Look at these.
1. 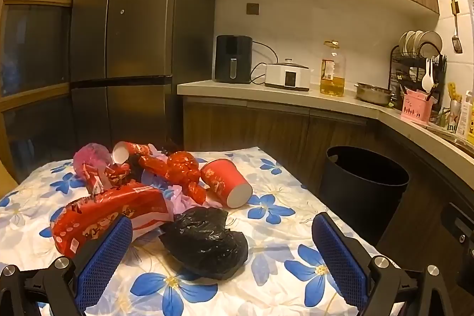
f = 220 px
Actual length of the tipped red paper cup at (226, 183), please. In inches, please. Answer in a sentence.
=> The estimated length of the tipped red paper cup at (226, 183) is 3.9 inches.
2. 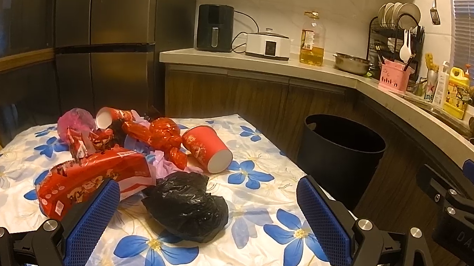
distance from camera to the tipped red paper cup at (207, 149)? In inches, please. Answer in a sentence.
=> The tipped red paper cup at (207, 149) has a depth from the camera of 14.6 inches.
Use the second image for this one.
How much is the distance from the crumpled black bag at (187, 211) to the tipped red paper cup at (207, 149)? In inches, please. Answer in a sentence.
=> The distance of the crumpled black bag at (187, 211) from the tipped red paper cup at (207, 149) is about 5.8 inches.
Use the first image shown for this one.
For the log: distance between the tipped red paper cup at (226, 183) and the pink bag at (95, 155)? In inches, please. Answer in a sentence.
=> The straight-line distance between the tipped red paper cup at (226, 183) and the pink bag at (95, 155) is 10.3 inches.
